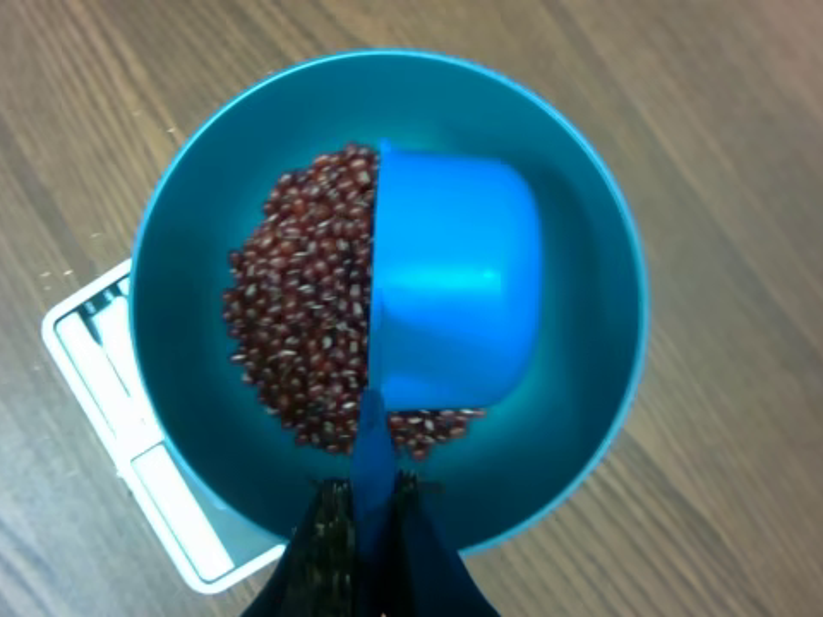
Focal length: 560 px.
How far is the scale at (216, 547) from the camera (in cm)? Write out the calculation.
Real span ≈ 15.3 cm
Edge pixels: (80, 289), (238, 580)
Span in the image = √((238 - 80)² + (580 - 289)²) = 331 px
Depth = focal length × real span / span in the image = 560 × 15.3 / 331 = 25.9 cm
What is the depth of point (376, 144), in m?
0.229
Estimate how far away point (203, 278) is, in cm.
21.1
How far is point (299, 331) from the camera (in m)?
0.222
